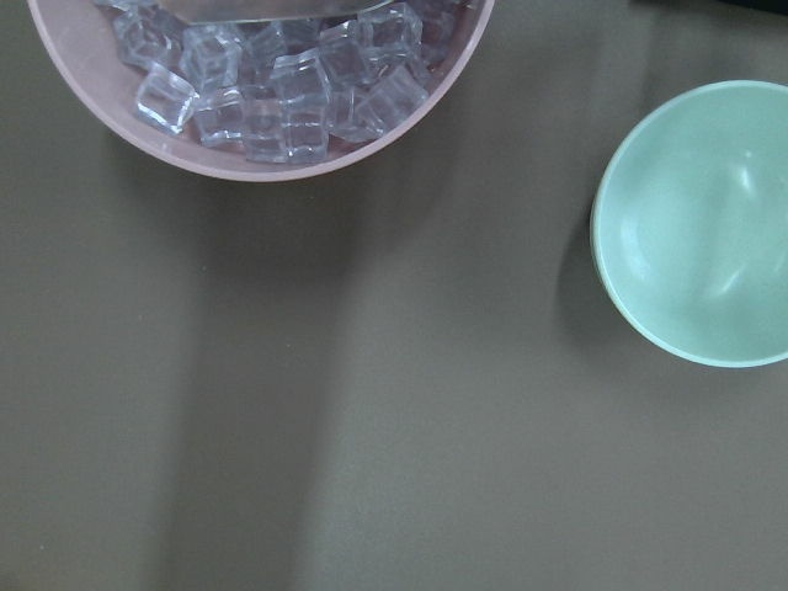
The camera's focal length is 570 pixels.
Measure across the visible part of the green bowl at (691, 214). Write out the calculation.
Actual span ≈ 12.7 cm
Opposite edges: (689, 92), (689, 358)
Span in pixels = 358 − 92 = 266 px
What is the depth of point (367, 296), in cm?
33.3
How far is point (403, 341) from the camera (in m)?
0.33
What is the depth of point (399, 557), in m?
0.34
